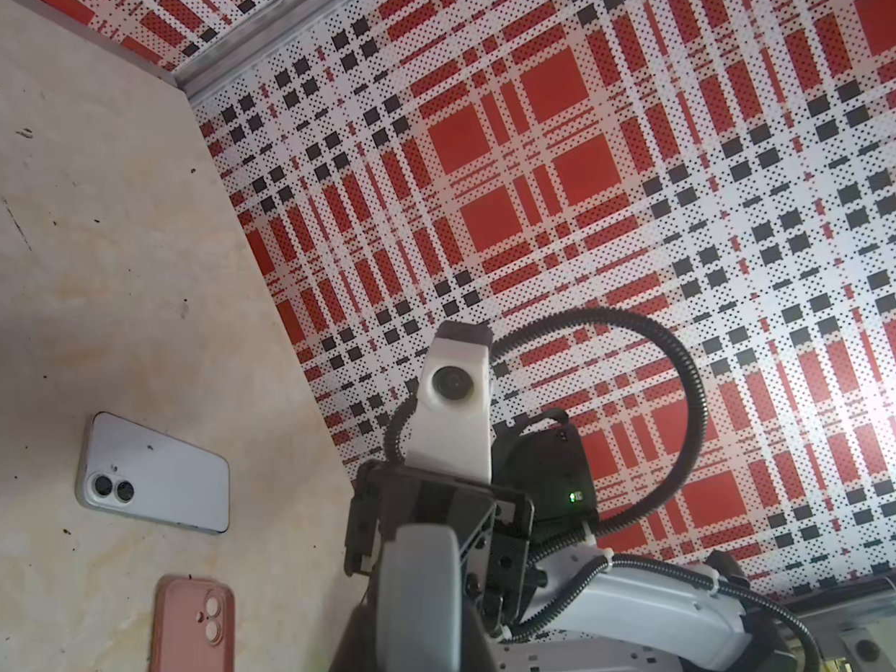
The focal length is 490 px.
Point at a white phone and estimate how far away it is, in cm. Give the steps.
Position in the image: (148, 476)
Opposite edges: (149, 519), (166, 435)
Apparent size = √((166 − 149)² + (519 − 435)²) = 86 px
Physical size ≈ 6.7 cm
Depth = focal length × physical size / apparent size = 490 × 6.7 / 86 = 38.2 cm
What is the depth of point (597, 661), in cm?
43.3
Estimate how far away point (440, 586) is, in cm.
7.9
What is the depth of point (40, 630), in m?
0.294
